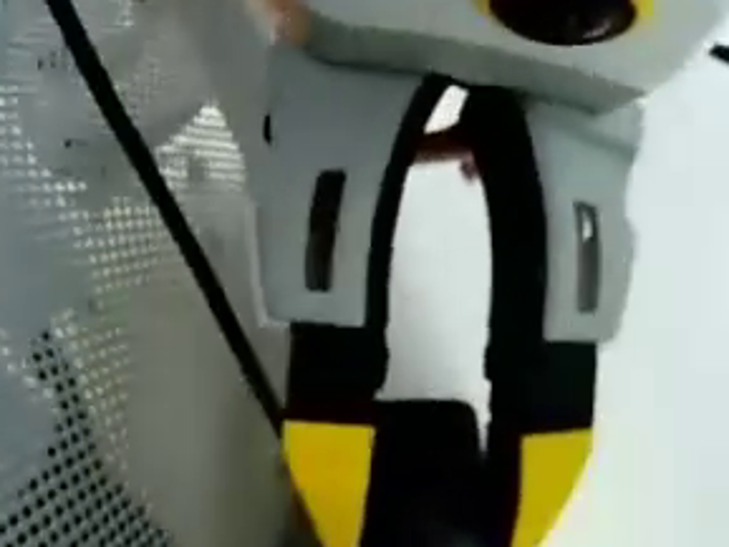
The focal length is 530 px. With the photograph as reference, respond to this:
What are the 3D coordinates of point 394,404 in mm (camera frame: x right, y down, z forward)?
(9, 39, 155)

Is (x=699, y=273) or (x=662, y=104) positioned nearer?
(x=699, y=273)

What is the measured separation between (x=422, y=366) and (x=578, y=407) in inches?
2.61

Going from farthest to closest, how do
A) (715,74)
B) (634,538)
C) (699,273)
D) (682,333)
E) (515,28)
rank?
1. (715,74)
2. (699,273)
3. (682,333)
4. (634,538)
5. (515,28)

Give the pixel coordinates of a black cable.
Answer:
(107,89)

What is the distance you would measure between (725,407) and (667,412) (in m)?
0.036

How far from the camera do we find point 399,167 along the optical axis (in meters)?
0.118

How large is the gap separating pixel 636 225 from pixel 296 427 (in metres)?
0.226

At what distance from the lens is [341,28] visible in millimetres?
92

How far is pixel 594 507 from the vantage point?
0.481ft

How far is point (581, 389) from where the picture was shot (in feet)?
0.390

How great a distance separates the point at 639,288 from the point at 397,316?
0.392 feet

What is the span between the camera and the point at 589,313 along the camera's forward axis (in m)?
0.119

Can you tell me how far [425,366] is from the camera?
17.7 cm

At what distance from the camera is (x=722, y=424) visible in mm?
177

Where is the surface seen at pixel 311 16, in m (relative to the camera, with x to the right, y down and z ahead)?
(-0.010, -0.049, 0.091)

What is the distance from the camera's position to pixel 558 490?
4.67 inches

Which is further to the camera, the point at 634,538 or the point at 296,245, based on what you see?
the point at 634,538
